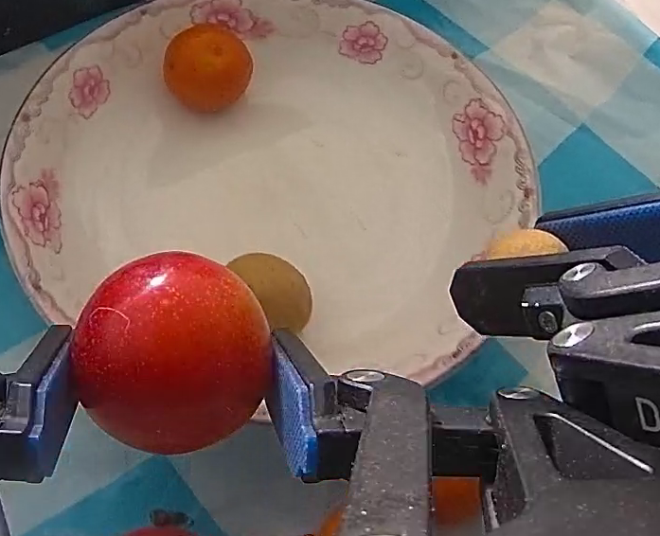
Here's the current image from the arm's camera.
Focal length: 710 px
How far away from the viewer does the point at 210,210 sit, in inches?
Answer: about 9.6 inches
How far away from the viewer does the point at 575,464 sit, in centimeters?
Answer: about 9.2 centimeters
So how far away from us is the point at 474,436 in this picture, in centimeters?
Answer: about 10.2 centimeters
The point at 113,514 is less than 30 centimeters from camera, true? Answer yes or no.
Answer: yes
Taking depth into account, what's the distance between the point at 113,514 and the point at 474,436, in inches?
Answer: about 5.1 inches
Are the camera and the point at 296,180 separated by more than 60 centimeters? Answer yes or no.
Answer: no
